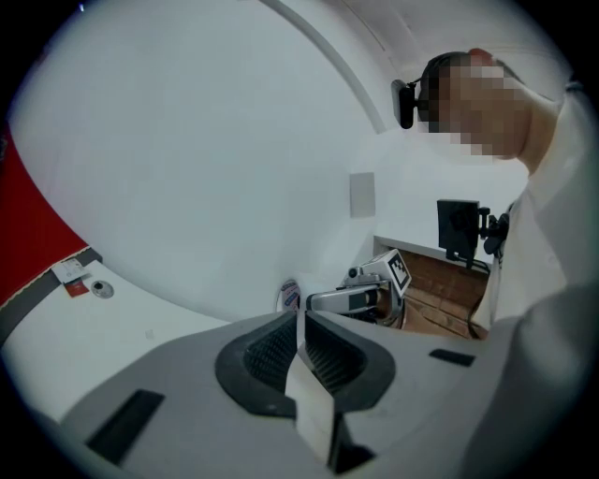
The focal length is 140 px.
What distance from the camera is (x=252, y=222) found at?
504mm

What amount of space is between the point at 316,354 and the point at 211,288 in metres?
0.52

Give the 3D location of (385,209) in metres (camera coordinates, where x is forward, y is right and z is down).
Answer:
(0.693, 0.453, -0.166)

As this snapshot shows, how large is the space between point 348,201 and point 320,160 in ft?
0.90

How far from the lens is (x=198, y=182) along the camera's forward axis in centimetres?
38.2

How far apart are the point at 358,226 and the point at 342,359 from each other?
704mm

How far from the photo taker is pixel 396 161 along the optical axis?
0.71 m

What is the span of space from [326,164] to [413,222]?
501 millimetres

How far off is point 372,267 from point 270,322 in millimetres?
185

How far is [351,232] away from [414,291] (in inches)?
16.64

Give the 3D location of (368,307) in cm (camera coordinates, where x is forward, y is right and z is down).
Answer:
(17.3, 9.1, 9.3)

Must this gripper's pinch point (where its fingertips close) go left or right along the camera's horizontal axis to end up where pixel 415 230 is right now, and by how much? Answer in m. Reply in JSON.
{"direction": "right", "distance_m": 0.509}

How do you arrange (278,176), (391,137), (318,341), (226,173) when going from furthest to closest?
(391,137), (278,176), (226,173), (318,341)

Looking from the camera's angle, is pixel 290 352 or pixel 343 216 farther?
pixel 343 216

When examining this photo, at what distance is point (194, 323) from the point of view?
371mm

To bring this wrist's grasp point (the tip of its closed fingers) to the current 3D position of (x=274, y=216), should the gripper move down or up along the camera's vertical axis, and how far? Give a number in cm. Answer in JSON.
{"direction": "up", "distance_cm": 14.5}

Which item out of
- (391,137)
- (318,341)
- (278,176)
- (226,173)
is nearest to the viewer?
(318,341)

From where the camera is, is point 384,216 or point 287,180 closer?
point 287,180

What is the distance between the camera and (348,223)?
0.75m

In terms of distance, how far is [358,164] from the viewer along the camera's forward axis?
736 millimetres

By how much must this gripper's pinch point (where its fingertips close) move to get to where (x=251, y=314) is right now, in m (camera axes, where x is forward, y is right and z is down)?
(0.449, -0.228, 0.277)

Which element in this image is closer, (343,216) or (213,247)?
(213,247)

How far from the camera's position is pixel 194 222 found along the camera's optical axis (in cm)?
39.7

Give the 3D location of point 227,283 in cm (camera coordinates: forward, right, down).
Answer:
(49.0, -28.1, 16.9)

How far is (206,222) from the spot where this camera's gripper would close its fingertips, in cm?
46.3

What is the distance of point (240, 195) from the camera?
0.46 meters

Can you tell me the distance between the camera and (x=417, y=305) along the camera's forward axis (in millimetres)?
494
